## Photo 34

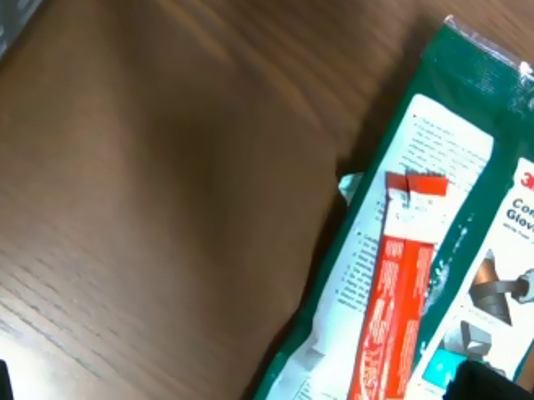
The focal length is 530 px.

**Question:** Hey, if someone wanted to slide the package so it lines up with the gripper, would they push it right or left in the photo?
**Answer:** left

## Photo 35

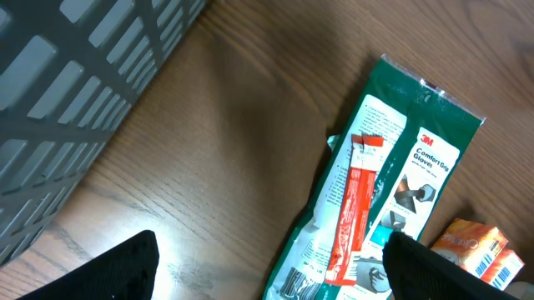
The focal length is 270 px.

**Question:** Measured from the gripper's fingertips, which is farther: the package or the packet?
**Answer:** the packet

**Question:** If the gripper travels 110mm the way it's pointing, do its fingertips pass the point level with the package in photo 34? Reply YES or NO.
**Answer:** NO

